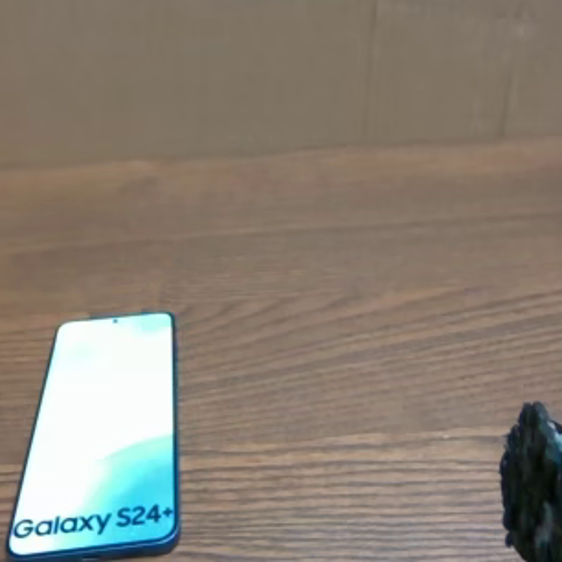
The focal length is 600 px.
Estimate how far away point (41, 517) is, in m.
0.27
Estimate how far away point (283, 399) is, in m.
0.33
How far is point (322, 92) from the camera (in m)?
0.60
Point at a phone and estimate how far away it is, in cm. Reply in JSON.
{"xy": [96, 507], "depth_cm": 26.8}
